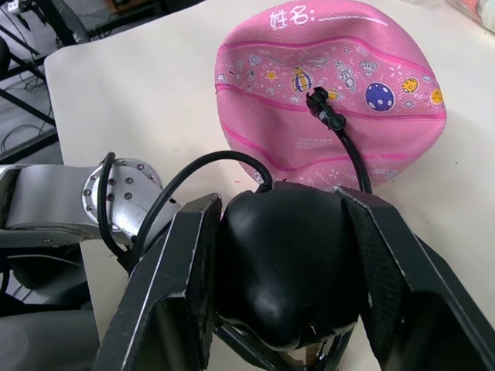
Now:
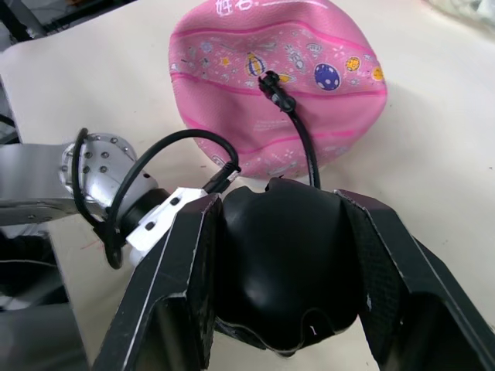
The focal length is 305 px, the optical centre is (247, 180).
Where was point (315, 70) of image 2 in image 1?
[367, 89]
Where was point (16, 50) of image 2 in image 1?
[62, 54]
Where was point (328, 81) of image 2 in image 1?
[380, 101]
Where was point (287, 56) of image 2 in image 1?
[337, 73]
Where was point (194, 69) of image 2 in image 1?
[240, 81]
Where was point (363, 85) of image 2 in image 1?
[419, 108]
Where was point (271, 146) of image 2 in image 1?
[315, 165]
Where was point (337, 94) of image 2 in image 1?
[389, 115]
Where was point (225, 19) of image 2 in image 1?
[278, 33]
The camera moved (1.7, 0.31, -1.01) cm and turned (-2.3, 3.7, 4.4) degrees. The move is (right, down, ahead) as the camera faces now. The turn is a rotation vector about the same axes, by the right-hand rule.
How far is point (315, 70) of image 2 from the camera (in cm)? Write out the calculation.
Match in image 1: (367, 89)
Lens distortion: small
Corrected for the turn = (367, 89) rotated by (2.3, -3.7, -4.4) degrees = (339, 70)
Parallax in x = 339 - 315 = 24 px
Pixels from centre = 339 - 247 = 92 px
Depth = (focal length · move right - pixels from centre · move ahead) / parallax = (305 · 1.7 - 92 · (-1.01)) / 24 = (518.5 - (-92.92)) / 24 = 611.42 / 24 = 25.5 cm
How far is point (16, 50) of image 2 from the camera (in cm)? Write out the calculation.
Match in image 1: (62, 54)
Lens distortion: small
Corrected for the turn = (62, 54) rotated by (2.3, -3.7, -4.4) degrees = (20, 50)
Parallax in x = 20 - 16 = 4 px, too small to triangulate
Depth by eye ≈ 56.5 cm
